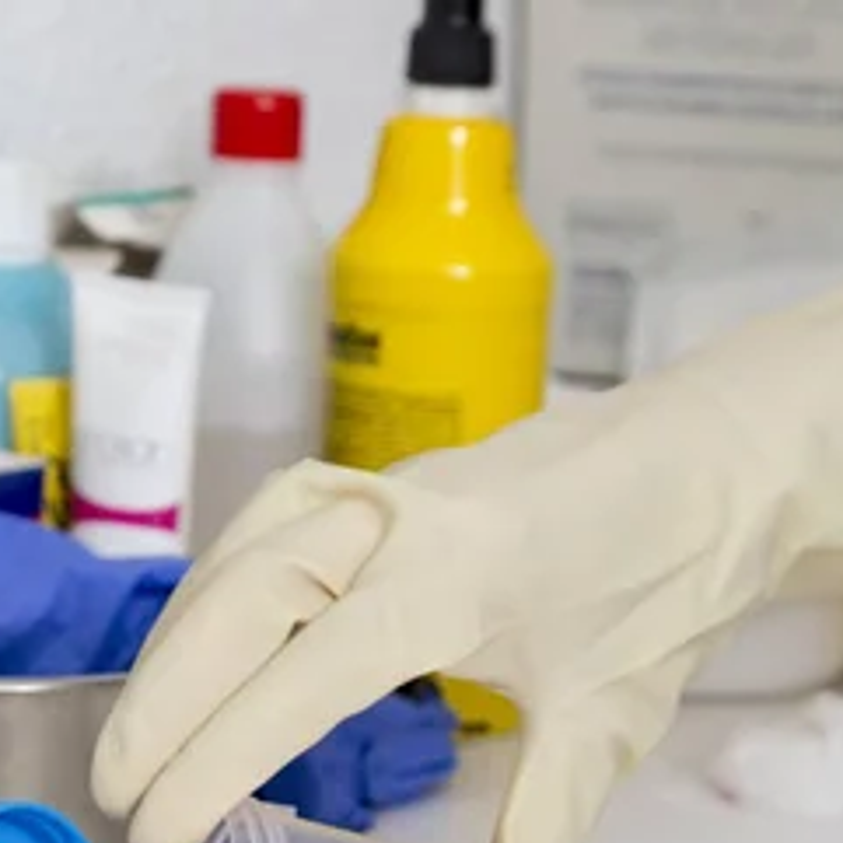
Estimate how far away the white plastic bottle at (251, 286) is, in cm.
156.7
